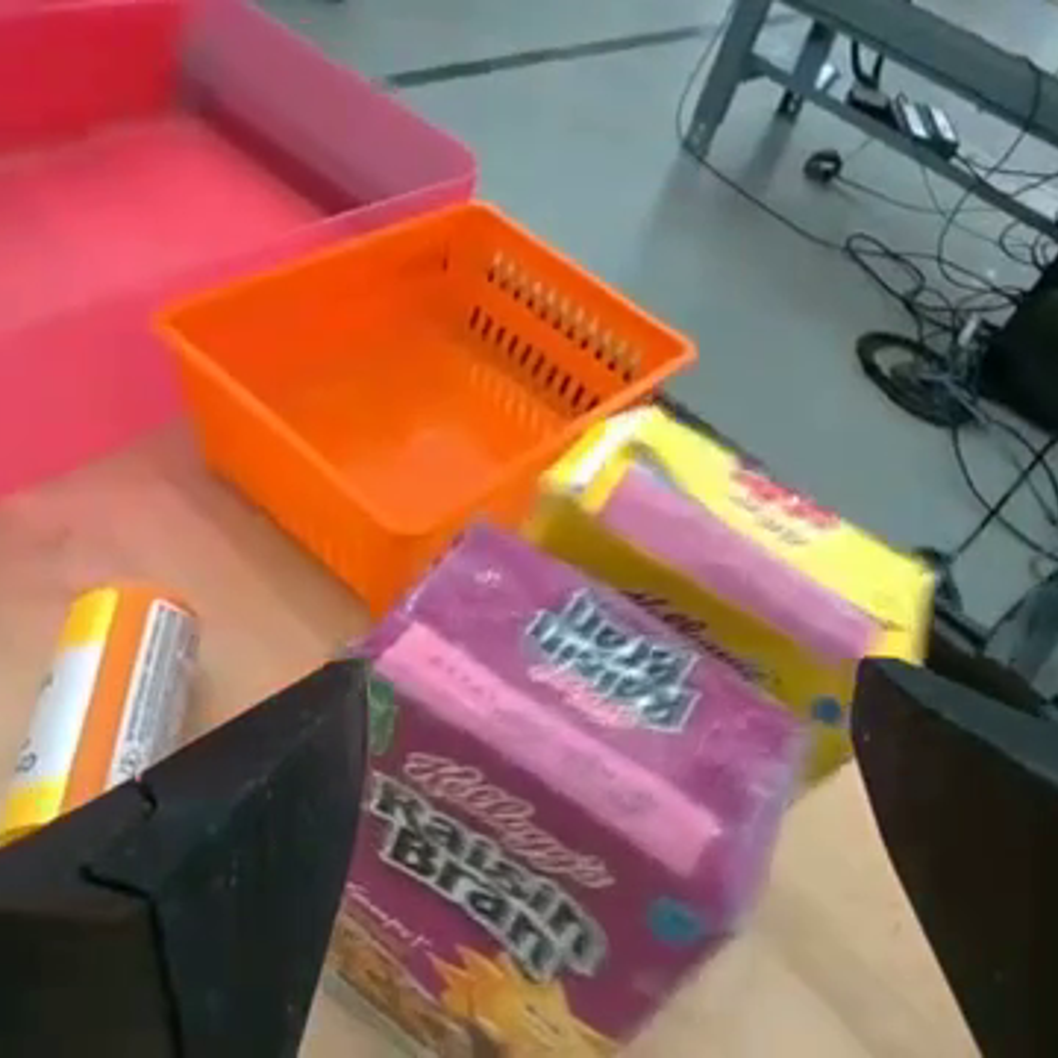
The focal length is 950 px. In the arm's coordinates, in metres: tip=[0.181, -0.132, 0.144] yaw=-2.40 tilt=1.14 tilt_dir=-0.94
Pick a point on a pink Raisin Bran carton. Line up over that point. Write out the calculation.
Pink Raisin Bran carton: at (556, 747)
Where the gripper would land: (456, 984)
Error right in the image: about 0.003 m
Error up in the image: about 0.014 m
Image right, in the arm's axes = (cos(yaw), sin(yaw)) = (cos(-2.40), sin(-2.40)) = (-0.737, -0.675)
Image up, in the arm's axes = (-sin(yaw), cos(yaw)) = (0.675, -0.737)
Move = error right * image right + error up * image up = 0.003 * (-0.737, -0.675) + 0.014 * (0.675, -0.737) = (0.007, -0.012) m
New position = tip + move = (0.181, -0.132) + (0.007, -0.012) = (0.188, -0.144) m
Distance to move = sqrt(0.007^2 + (-0.012)^2) = 0.014 m
Lined up already (within 0.02 m)? 0.014 < 0.02, so yes
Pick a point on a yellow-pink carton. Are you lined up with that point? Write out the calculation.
Yellow-pink carton: at (747, 559)
Where the gripper would land: (456, 984)
Error right in the image: about 0.039 m
Error up in the image: about 0.055 m
Image right, in the arm's axes = (cos(yaw), sin(yaw)) = (cos(-2.40), sin(-2.40)) = (-0.737, -0.675)
Image up, in the arm's axes = (-sin(yaw), cos(yaw)) = (0.675, -0.737)
Move = error right * image right + error up * image up = 0.039 * (-0.737, -0.675) + 0.055 * (0.675, -0.737) = (0.008, -0.067) m
New position = tip + move = (0.181, -0.132) + (0.008, -0.067) = (0.189, -0.199) m
Distance to move = sqrt(0.008^2 + (-0.067)^2) = 0.067 m
Lined up (within 0.02 m)? 0.067 >= 0.02, so no
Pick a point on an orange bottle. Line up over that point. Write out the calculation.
Orange bottle: at (95, 706)
Where the gripper would land: (456, 984)
Error right in the image: about -0.085 m
Error up in the image: about 0.060 m
Image right, in the arm's axes = (cos(yaw), sin(yaw)) = (cos(-2.40), sin(-2.40)) = (-0.737, -0.675)
Image up, in the arm's axes = (-sin(yaw), cos(yaw)) = (0.675, -0.737)
Move = error right * image right + error up * image up = -0.085 * (-0.737, -0.675) + 0.060 * (0.675, -0.737) = (0.103, 0.013) m
New position = tip + move = (0.181, -0.132) + (0.103, 0.013) = (0.284, -0.119) m
Distance to move = sqrt(0.103^2 + 0.013^2) = 0.104 m
Lined up already (within 0.02 m)? 0.104 >= 0.02, so no
